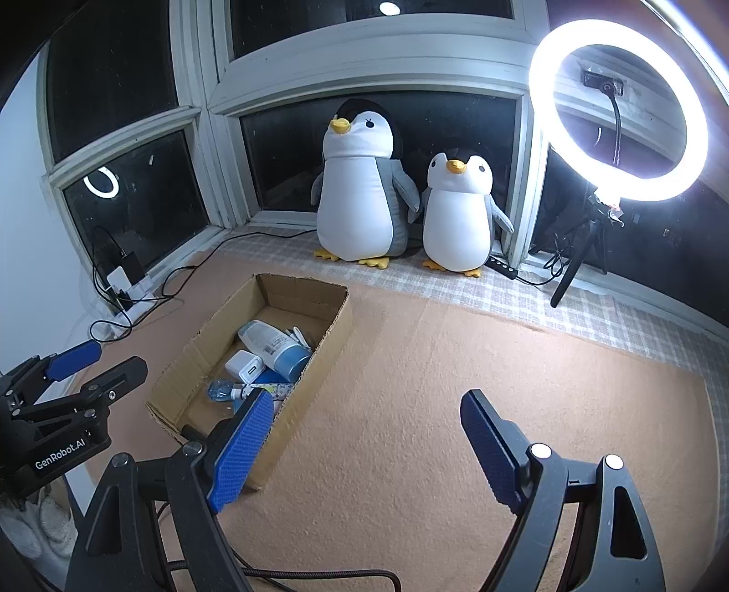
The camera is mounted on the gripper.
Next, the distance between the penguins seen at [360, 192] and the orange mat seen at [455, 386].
333 mm

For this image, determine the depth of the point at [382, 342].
376 mm

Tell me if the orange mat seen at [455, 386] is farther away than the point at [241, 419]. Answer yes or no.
yes

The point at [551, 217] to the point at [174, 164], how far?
870 mm

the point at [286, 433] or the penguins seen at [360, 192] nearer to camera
the point at [286, 433]

